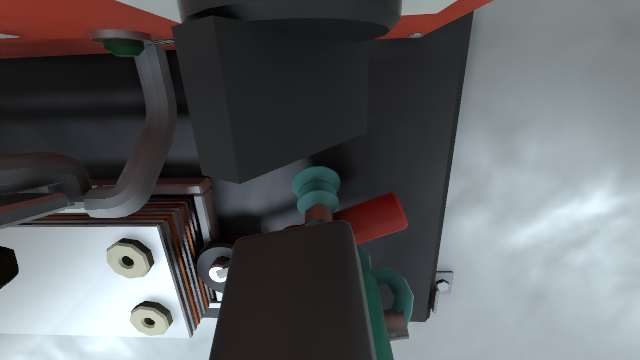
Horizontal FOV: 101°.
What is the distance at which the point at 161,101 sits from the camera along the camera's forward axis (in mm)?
114

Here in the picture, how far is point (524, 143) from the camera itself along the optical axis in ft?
0.511

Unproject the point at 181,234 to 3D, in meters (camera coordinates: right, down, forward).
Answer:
(-0.072, 0.028, 0.138)

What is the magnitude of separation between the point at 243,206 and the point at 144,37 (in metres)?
0.098

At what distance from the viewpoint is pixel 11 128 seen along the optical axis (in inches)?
5.89

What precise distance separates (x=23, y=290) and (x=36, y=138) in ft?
0.272

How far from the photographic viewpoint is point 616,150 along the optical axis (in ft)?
0.506

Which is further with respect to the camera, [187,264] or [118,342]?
[118,342]

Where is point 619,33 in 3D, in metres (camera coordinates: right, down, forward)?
(0.151, -0.074, 0.134)

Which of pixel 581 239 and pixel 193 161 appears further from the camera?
pixel 581 239

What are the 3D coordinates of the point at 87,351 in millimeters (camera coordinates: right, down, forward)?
(-216, 159, 246)

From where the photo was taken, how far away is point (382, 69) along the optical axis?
12.8 cm

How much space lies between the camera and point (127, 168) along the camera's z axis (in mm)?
101

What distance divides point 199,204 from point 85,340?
0.717ft

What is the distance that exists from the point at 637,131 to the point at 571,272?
0.099 metres

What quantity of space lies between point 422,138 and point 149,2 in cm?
12.4

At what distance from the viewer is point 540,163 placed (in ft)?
0.523

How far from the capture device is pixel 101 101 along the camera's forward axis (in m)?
0.141

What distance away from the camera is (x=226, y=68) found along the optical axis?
0.099ft

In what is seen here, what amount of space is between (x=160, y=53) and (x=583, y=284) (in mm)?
295

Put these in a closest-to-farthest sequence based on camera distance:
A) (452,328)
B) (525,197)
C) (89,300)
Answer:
(89,300)
(525,197)
(452,328)

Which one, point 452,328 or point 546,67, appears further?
point 452,328

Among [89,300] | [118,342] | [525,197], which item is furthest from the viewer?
[118,342]
